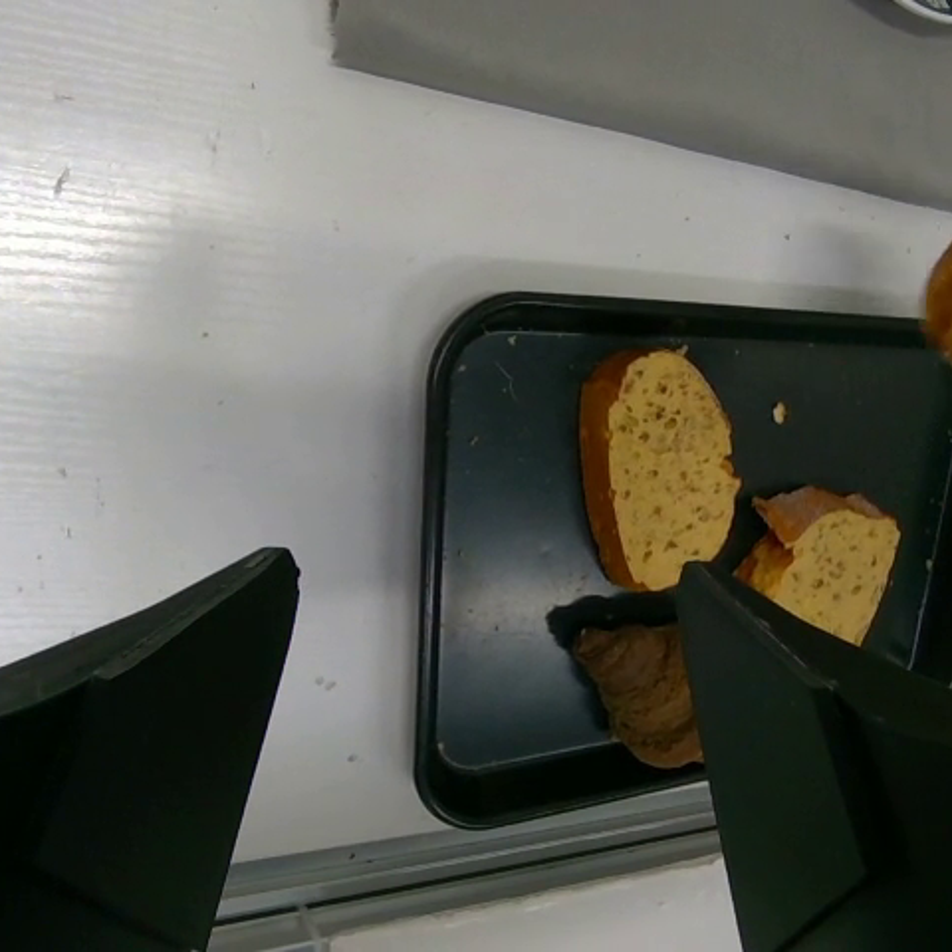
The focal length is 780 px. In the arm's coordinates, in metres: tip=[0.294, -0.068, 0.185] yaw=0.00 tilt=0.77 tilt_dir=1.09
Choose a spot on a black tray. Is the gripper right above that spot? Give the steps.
Black tray: at (516, 744)
Going straight down, the gripper lands at: (317, 434)
Offset right in the picture ≈ 0.089 m
Offset up in the picture ≈ -0.159 m
Picture right, in the arm's axes = (cos(yaw), sin(yaw)) = (cos(0.00), sin(0.00)) = (1.000, 0.000)
Picture up, in the arm's axes = (-sin(yaw), cos(yaw)) = (0.000, 1.000)
Move = offset right · picture right + offset up · picture up = 0.089 · (1.000, 0.000) + (-0.159) · (0.000, 1.000) = (0.089, -0.159) m
Target = tip + move = (0.294, -0.068) + (0.089, -0.159) = (0.383, -0.227) m
Distance to move = √(0.089² + (-0.159)²) = 0.182 m
Lined up (within 0.02 m)? 0.182 ≥ 0.02, so no
